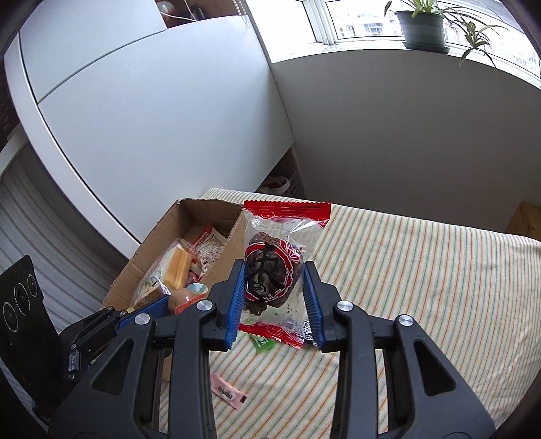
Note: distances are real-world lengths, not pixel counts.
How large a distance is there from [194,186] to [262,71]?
42.2 centimetres

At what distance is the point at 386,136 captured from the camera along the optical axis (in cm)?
54.5

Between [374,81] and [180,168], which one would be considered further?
[374,81]

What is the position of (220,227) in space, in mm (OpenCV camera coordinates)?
(-87, 23, 345)

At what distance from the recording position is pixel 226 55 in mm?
422

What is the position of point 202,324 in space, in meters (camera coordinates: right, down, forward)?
(-0.026, 0.042, 0.067)

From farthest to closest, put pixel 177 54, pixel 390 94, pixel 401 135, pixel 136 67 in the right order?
pixel 401 135 → pixel 390 94 → pixel 177 54 → pixel 136 67

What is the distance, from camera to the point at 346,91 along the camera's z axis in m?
0.510

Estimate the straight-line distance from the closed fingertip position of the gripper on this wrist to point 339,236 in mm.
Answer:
161

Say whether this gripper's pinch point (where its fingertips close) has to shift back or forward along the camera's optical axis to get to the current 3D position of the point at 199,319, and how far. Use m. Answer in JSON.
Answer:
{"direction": "back", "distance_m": 0.062}

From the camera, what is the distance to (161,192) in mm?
377

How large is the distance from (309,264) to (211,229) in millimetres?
258

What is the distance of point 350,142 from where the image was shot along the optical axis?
25.02 inches

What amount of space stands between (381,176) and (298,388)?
0.692 meters

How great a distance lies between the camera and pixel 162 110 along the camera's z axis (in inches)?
13.29

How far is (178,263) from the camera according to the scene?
0.252m

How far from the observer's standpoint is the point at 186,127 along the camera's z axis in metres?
0.396

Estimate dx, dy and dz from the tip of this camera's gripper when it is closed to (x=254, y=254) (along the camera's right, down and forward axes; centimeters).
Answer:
(-1.0, -1.5, -1.9)

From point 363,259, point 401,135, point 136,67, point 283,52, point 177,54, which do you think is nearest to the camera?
point 363,259

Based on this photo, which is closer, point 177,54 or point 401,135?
point 177,54

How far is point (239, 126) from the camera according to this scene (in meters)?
0.524

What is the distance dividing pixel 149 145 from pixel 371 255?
0.412 metres

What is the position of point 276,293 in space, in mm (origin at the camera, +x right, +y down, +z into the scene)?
(2, 43, 107)

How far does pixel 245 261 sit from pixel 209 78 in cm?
47.6

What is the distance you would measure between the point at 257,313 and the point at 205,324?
4.7 centimetres

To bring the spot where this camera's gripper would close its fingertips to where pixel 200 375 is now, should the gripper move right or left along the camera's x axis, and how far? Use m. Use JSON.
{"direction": "left", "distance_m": 0.022}

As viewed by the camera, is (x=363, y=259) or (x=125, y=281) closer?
(x=363, y=259)
